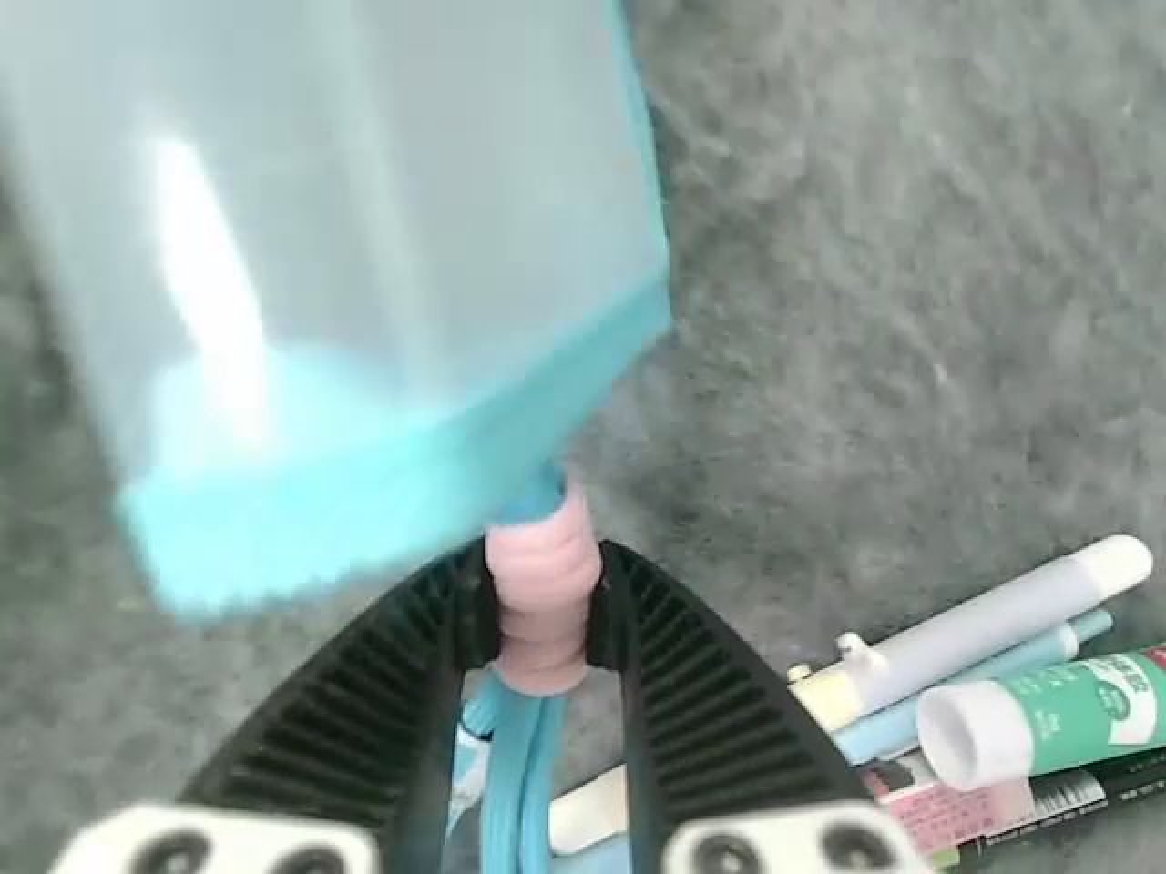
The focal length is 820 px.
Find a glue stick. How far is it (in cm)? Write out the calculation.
Location: (1057, 712)
Opposite edges: (1034, 667), (1054, 770)
Apparent size = √((1054 − 1034)² + (770 − 667)²) = 105 px
Physical size ≈ 2.1 cm
Depth = focal length × physical size ÷ apparent size = 820 × 2.1 ÷ 105 = 16.4 cm
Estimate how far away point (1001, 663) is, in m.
0.181
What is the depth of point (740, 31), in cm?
17.2
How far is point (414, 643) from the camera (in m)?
0.108
